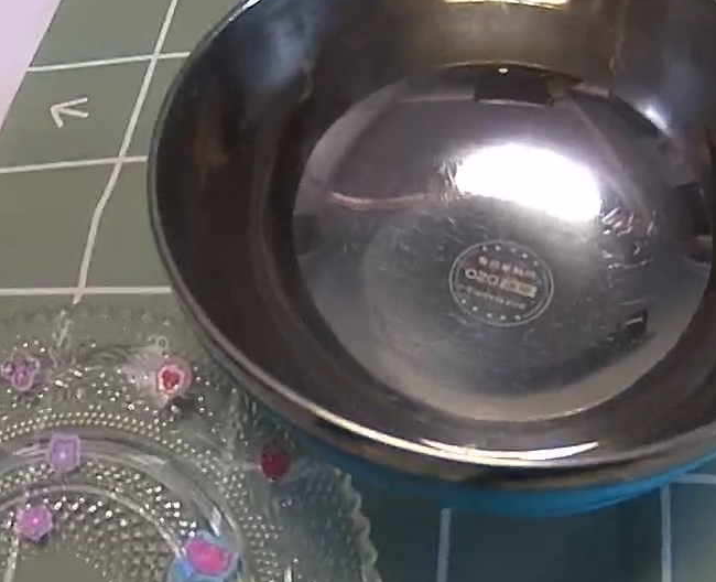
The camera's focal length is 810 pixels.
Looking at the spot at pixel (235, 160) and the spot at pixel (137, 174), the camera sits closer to the spot at pixel (235, 160).
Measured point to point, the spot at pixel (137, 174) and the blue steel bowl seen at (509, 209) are twelve centimetres apart.
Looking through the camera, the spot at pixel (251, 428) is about nineteen centimetres away.
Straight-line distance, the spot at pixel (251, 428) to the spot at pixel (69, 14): nineteen centimetres.
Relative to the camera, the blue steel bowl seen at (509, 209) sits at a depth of seventeen centimetres.
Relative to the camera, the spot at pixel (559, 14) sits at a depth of eighteen centimetres.
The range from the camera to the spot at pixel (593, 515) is seventeen centimetres.
